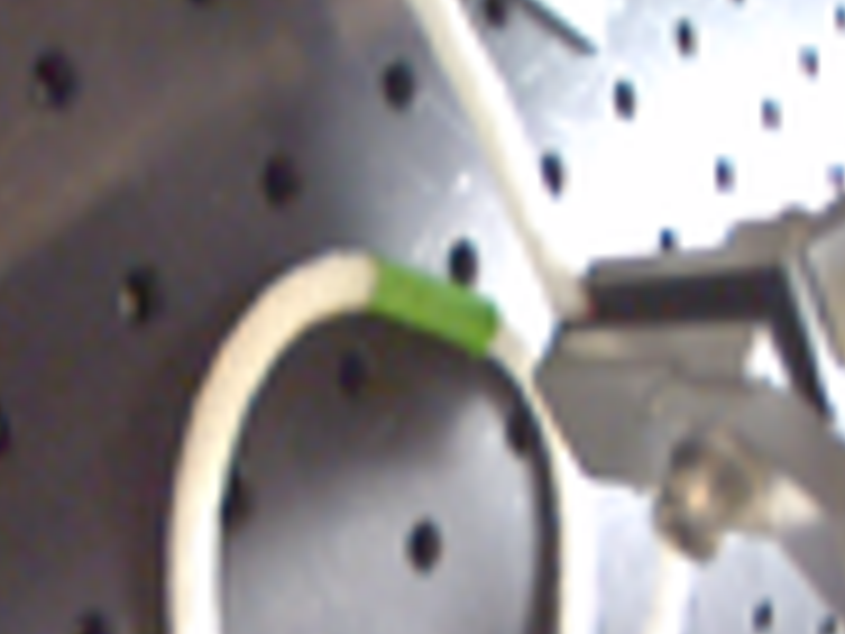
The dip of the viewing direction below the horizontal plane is 52 deg.
